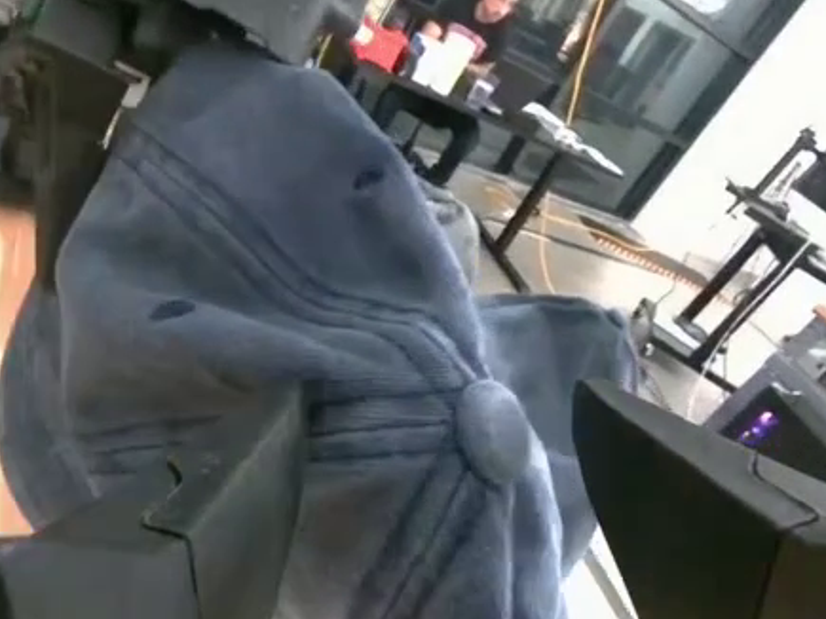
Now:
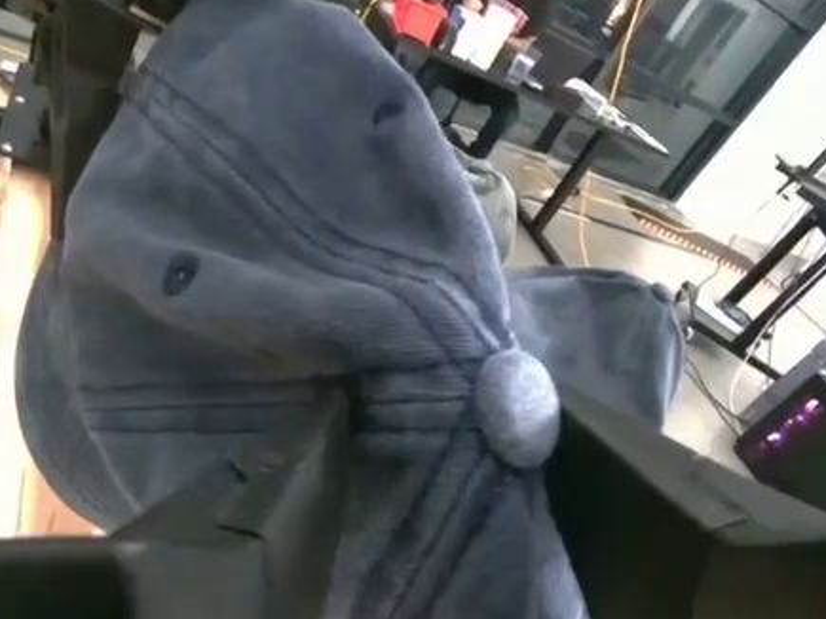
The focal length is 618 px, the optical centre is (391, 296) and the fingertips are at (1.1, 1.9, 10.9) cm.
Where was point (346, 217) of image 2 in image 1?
[331, 272]
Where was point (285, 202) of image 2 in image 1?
[273, 258]
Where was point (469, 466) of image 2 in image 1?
[454, 483]
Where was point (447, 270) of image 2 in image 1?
[426, 314]
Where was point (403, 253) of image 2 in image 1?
[385, 302]
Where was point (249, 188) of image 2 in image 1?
[238, 244]
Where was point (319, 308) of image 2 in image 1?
[305, 350]
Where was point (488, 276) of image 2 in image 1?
[464, 317]
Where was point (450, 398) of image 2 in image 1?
[433, 422]
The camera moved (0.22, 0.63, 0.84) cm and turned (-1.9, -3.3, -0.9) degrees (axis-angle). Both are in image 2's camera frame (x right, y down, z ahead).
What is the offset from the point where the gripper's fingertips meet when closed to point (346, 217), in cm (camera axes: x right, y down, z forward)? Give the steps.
Match in image 1: (331, 272)
Lens distortion: small
Without the rotation = (331, 272) rotated by (1.9, 3.3, 0.9) degrees = (367, 251)
Shift in y = 251 - 217 = 34 px
Pixels from centre = 251 - 296 = -45 px
Depth = (focal length × move down - pixels from centre × move ahead) / shift = (618 × 0.63 - (-45) × 0.84) / 34 = (389.34 - (-37.8)) / 34 = 427.14 / 34 = 12.6 cm
Right of the camera = (x - centre x) × depth / focal length = (346 - 391) × 12.6 / 618 = -0.9 cm
Down from the camera = (y - centre y) × depth / focal length = (217 - 296) × 12.6 / 618 = -1.6 cm
From the fingertips = (right, down, depth) - fingertips = (-0.9, -1.6, 12.6) - (1.1, 1.9, 10.9) = (-2.0, -3.5, 1.7) cm
Between the fingers? no
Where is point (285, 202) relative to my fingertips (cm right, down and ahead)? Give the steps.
Match in image 1: (273, 258)
Lens distortion: small
Without the rotation = (273, 258) rotated by (1.9, 3.3, 0.9) degrees = (310, 236)
Shift in y = 236 - 202 = 34 px
Pixels from centre = 236 - 296 = -60 px
Depth = (focal length × move down - pixels from centre × move ahead) / shift = (618 × 0.63 - (-60) × 0.84) / 34 = (389.34 - (-50.4)) / 34 = 439.74 / 34 = 12.9 cm
Right of the camera = (x - centre x) × depth / focal length = (285 - 391) × 12.9 / 618 = -2.2 cm
Down from the camera = (y - centre y) × depth / focal length = (202 - 296) × 12.9 / 618 = -2.0 cm
From the fingertips = (right, down, depth) - fingertips = (-2.2, -2.0, 12.9) - (1.1, 1.9, 10.9) = (-3.3, -3.9, 2.0) cm
Between the fingers? no
